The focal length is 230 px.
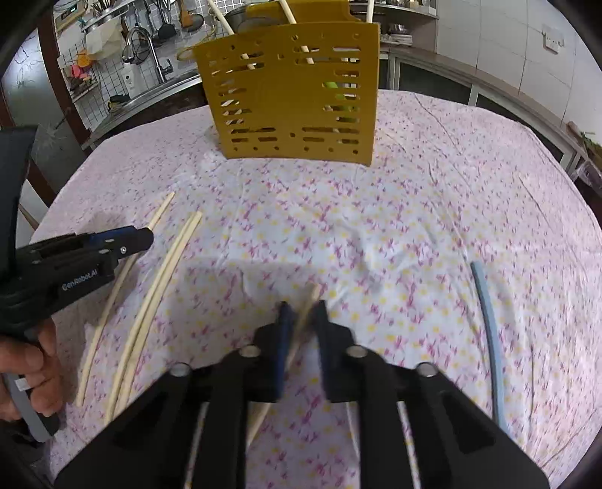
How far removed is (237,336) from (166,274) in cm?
7.5

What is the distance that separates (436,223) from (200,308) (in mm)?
175

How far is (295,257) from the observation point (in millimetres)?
147

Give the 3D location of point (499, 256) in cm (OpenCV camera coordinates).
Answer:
(14.9, 0.7, 12.7)

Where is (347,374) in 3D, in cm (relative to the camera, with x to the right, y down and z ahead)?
(1.6, 4.5, 7.3)

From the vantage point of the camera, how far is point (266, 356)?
78 mm

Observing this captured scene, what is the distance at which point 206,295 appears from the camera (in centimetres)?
13.6

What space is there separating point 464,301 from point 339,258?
0.287 ft

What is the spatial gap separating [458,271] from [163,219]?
0.239 meters

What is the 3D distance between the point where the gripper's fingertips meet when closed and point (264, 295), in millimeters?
24

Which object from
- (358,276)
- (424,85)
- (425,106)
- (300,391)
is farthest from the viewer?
(424,85)

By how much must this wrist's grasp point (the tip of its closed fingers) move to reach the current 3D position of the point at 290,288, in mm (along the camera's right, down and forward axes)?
(-8, -12, 5)

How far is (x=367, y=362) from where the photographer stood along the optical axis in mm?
72

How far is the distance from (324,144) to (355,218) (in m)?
0.081

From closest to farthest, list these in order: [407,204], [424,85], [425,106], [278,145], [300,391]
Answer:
[300,391], [407,204], [278,145], [425,106], [424,85]

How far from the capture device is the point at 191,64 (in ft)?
2.917

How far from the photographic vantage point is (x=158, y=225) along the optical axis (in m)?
0.178

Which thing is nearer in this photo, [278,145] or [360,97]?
[360,97]

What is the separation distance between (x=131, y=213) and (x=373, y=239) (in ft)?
0.767

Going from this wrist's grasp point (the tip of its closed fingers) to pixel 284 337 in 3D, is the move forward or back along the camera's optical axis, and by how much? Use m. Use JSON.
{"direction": "back", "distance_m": 0.037}

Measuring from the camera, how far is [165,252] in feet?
0.527

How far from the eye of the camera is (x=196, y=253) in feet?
0.510

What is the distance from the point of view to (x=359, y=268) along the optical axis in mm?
138

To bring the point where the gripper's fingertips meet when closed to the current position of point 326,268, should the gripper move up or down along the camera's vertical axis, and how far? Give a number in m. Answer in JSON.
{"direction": "up", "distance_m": 0.024}

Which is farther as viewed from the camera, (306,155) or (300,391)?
(306,155)

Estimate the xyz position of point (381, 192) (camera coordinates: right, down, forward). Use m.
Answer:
(0.064, -0.044, 0.175)

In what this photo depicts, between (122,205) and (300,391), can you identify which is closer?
(300,391)
